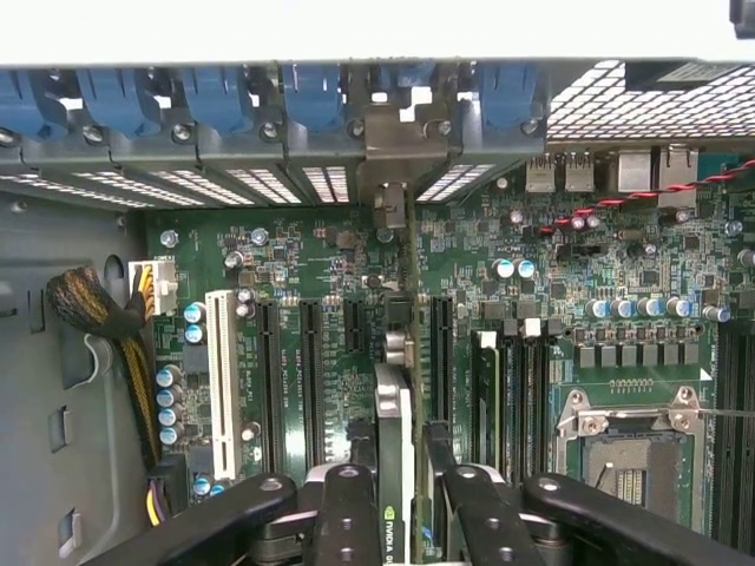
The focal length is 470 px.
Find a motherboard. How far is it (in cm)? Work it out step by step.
Pixel: (568, 315)
Edge pixels: (154, 323), (717, 357)
Apparent span = √((717 − 154)² + (357 − 323)²) = 564 px
Physical span ≈ 27.6 cm
Depth = focal length × physical span / apparent span = 470 × 27.6 / 564 = 23.0 cm
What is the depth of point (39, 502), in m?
0.150
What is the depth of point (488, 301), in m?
0.222
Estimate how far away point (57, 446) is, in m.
0.159
